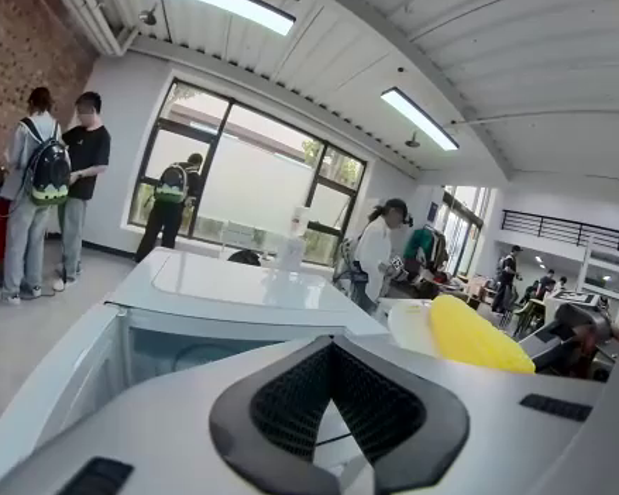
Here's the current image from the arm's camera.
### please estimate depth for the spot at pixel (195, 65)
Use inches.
85 inches

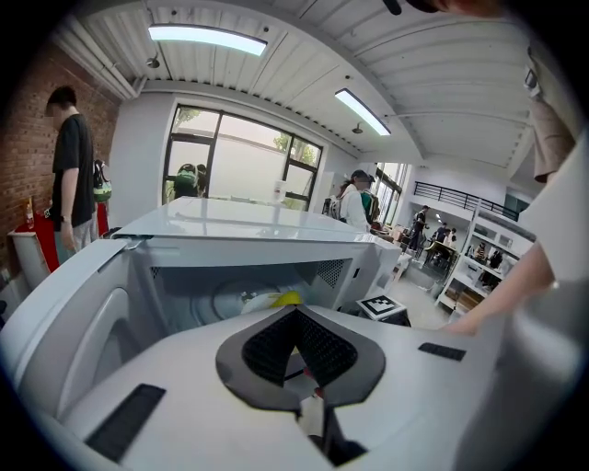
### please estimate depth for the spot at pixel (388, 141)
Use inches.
99 inches

